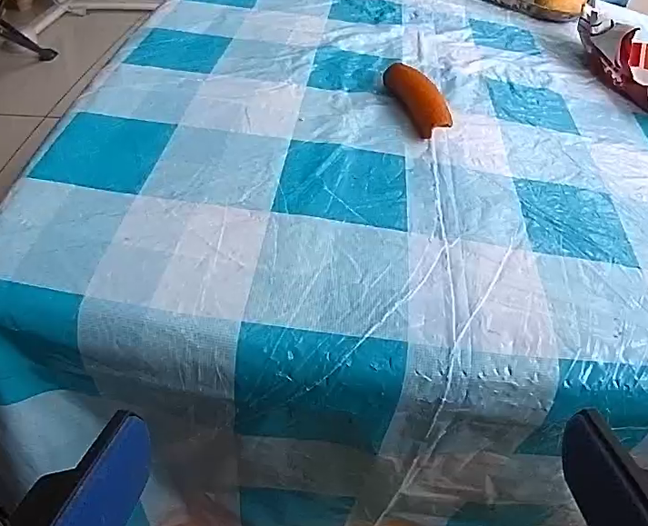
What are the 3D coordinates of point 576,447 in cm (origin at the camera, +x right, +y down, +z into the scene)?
(5.1, 3.8, 10.1)

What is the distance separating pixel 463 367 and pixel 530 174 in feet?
0.430

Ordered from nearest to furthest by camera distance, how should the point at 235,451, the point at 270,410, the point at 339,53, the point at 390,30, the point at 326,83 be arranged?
the point at 270,410 → the point at 235,451 → the point at 326,83 → the point at 339,53 → the point at 390,30

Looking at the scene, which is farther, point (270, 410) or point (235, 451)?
point (235, 451)

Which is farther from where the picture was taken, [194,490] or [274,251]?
[194,490]

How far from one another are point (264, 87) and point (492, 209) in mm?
141

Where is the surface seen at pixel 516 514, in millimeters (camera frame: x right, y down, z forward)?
(98, 130, 257)

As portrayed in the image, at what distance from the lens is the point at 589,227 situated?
0.785ft

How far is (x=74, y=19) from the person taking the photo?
53.97 inches

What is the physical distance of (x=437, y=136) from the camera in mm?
280

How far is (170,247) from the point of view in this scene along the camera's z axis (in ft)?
0.662

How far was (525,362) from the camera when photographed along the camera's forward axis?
180 mm

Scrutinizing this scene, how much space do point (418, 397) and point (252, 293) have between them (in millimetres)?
66

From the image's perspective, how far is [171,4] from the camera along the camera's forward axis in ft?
1.217

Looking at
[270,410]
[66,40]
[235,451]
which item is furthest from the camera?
[66,40]

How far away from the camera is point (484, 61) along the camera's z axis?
1.178 ft

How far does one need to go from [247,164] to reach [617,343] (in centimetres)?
17.0

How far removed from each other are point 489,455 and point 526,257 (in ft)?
0.268

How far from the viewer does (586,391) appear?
17.8cm

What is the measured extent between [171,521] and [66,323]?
15.9 cm

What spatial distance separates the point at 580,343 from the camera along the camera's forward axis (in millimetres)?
186

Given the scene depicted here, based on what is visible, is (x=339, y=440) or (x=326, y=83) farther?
(x=326, y=83)

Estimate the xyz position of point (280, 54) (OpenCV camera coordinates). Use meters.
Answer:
(-0.028, -0.128, 0.327)
